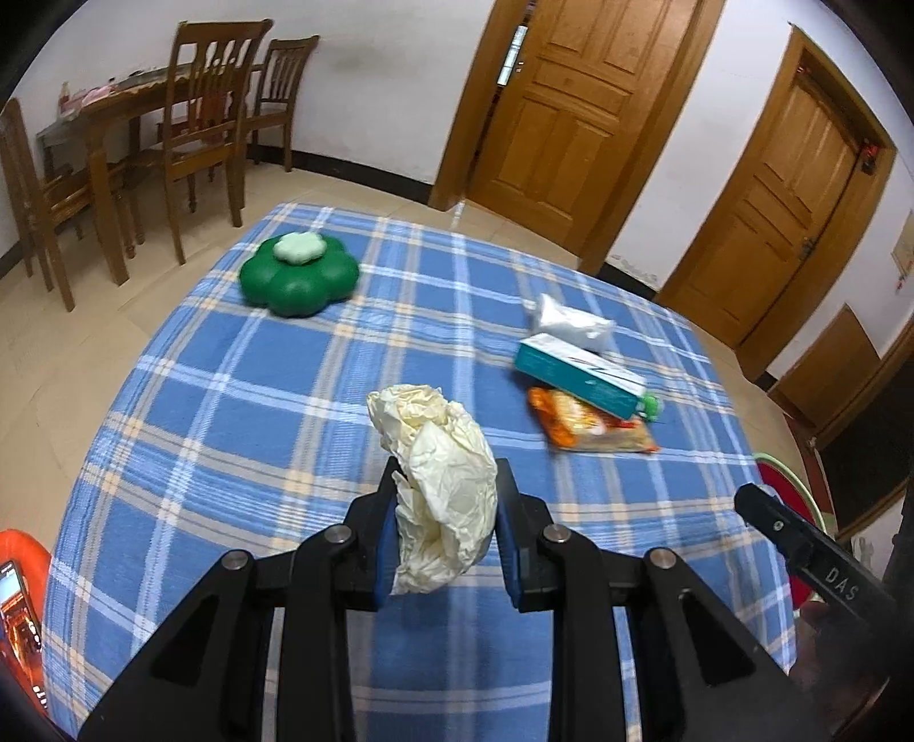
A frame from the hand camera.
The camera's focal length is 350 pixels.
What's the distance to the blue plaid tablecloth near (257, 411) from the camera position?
17.9 centimeters
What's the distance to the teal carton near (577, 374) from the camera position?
21.3 centimeters
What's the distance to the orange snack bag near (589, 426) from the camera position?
20.8 centimeters
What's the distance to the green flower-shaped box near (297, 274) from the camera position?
22.4 centimeters
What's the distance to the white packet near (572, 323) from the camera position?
27.9 centimeters
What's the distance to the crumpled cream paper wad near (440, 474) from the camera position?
9.4 centimeters
